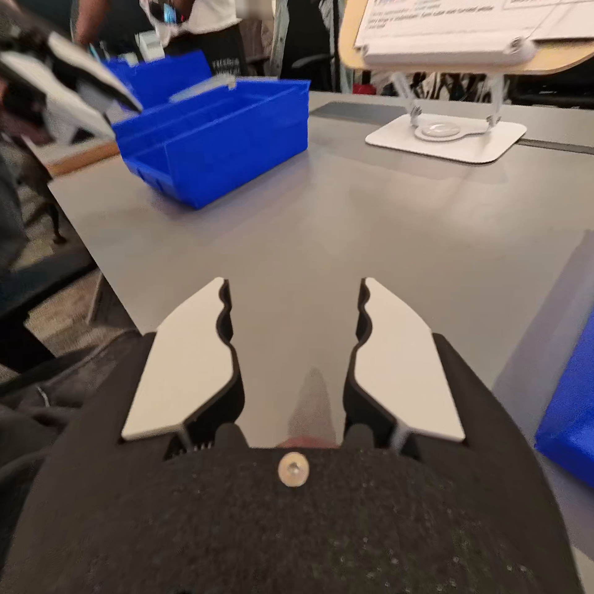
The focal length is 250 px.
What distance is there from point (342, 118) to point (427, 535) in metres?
0.71

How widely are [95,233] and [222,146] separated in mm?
244

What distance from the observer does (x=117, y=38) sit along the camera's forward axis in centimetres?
263.9

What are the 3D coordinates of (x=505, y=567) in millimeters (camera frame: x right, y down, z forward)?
(32, 42, 38)

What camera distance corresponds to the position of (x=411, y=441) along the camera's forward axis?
2.37 inches

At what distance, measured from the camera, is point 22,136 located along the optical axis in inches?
11.52

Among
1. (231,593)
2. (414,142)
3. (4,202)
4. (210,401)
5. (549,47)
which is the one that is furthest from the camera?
(414,142)

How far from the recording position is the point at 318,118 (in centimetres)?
61.3

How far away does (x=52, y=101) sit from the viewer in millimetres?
245

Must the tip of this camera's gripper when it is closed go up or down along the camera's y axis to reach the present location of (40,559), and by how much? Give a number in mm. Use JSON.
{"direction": "down", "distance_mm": 53}

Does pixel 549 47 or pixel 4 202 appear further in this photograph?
pixel 4 202

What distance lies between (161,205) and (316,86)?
1.41 meters

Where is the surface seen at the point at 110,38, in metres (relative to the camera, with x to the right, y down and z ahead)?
(-1.954, -2.707, 2.613)

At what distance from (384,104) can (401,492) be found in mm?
781

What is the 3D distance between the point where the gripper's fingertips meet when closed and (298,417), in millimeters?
104

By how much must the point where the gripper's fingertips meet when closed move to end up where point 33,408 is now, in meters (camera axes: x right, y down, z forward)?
(-0.289, 0.132, 0.130)

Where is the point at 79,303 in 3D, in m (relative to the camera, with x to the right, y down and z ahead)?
(-1.208, 0.033, 1.384)

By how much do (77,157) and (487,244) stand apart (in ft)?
2.84

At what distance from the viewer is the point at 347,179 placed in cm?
39.7

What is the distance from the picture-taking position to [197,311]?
98 mm

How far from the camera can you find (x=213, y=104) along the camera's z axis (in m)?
0.52

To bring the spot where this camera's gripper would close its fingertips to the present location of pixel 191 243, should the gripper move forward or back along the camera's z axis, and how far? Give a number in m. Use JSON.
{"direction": "forward", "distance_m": 0.199}

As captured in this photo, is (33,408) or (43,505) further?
(33,408)

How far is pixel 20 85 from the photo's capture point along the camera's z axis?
23.3cm

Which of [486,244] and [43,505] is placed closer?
[43,505]

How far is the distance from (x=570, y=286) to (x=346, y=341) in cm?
20.2

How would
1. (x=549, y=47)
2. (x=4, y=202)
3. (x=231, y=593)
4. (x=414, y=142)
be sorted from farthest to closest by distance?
1. (x=414, y=142)
2. (x=4, y=202)
3. (x=549, y=47)
4. (x=231, y=593)
